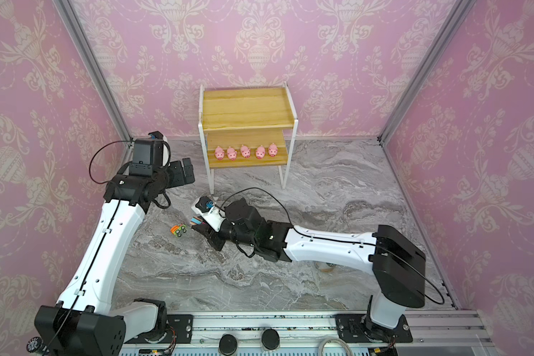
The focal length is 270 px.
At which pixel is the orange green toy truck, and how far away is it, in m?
(177, 231), 0.923 m
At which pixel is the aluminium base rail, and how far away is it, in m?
(295, 327), 0.771 m
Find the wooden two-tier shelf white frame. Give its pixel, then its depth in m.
(239, 128), 0.797 m
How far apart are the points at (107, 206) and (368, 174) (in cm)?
99.4
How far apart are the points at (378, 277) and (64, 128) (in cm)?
92.7
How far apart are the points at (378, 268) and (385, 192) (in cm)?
70.3
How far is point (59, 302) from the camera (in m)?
0.393
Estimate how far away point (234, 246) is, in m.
0.911
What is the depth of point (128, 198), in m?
0.489
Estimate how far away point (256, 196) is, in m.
1.047
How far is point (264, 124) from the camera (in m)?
0.809
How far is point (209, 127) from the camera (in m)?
0.803
